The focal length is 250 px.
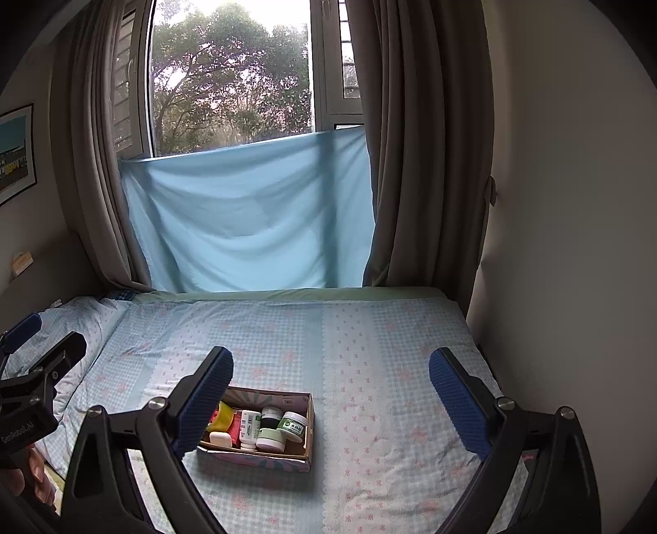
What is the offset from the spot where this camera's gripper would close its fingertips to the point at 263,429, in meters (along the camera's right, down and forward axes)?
(-0.153, 0.307, 0.370)

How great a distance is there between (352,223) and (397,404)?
2.575 ft

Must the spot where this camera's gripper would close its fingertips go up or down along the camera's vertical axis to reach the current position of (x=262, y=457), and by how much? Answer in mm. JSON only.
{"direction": "down", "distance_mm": 332}

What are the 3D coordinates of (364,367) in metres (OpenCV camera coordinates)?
(0.104, 0.253, 0.709)

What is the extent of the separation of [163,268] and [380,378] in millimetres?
1298

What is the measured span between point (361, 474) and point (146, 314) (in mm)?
1060

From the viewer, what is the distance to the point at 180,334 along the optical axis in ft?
2.734

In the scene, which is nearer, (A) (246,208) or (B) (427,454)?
(B) (427,454)

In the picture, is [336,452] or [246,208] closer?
[336,452]

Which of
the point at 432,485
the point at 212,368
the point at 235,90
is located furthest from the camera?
the point at 235,90

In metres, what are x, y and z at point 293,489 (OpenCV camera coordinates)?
(-0.080, 0.467, 0.416)

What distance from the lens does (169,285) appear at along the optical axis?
4.275 ft

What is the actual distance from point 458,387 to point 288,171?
105.2cm

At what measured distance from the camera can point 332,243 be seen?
1.166 metres

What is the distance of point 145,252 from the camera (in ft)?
3.870

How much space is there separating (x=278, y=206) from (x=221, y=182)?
0.938 feet

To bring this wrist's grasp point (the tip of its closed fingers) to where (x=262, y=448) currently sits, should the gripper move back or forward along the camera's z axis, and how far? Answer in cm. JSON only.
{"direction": "forward", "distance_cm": 34.8}

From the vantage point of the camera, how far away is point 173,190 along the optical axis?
0.998 meters

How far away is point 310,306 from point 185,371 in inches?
20.27

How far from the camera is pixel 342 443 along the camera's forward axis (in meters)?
0.519

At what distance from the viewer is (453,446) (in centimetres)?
46.2

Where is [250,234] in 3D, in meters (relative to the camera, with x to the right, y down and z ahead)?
(-0.364, -0.214, 1.120)

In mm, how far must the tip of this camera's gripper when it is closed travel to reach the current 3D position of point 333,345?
676

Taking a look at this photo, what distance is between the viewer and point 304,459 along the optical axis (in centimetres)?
41.9

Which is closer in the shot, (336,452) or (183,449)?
(183,449)

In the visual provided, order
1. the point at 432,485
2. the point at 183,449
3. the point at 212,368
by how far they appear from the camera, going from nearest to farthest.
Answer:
the point at 183,449 → the point at 212,368 → the point at 432,485

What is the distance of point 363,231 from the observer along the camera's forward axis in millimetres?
1135
